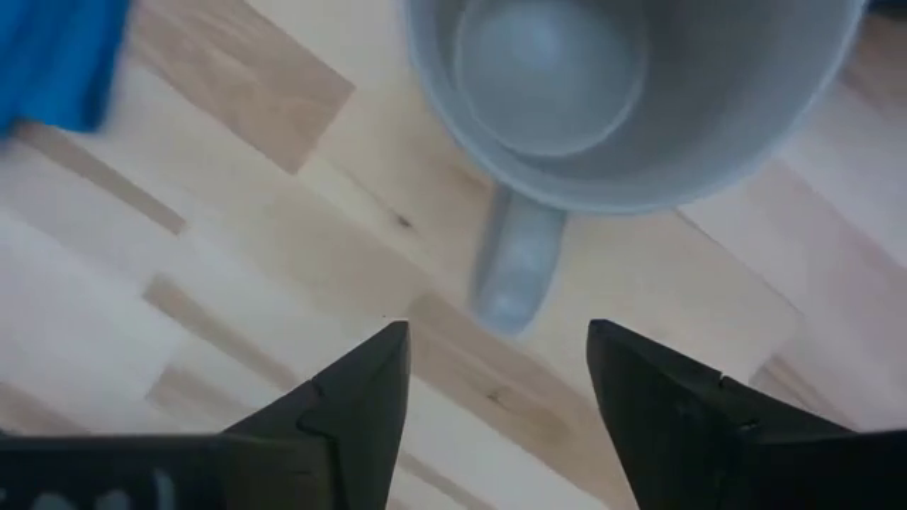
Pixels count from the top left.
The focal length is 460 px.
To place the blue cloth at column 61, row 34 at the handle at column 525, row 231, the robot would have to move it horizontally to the right in the image.
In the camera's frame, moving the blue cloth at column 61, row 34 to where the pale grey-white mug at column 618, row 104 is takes 22.2cm to the right, 2.3cm down and 1.4cm forward.
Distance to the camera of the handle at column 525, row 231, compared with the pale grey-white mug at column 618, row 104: closer.
